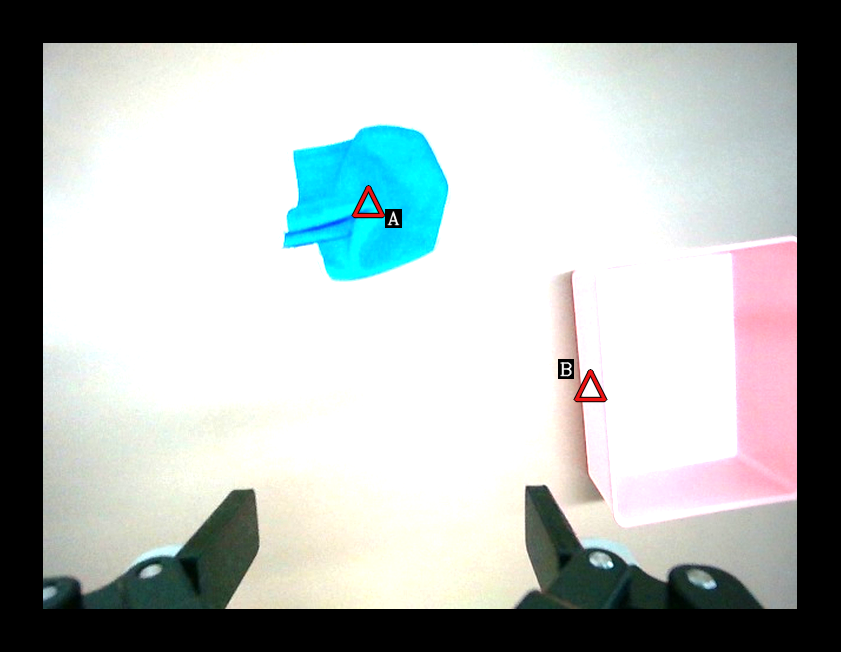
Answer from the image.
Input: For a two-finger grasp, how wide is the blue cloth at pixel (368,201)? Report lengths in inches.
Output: 8.3 inches
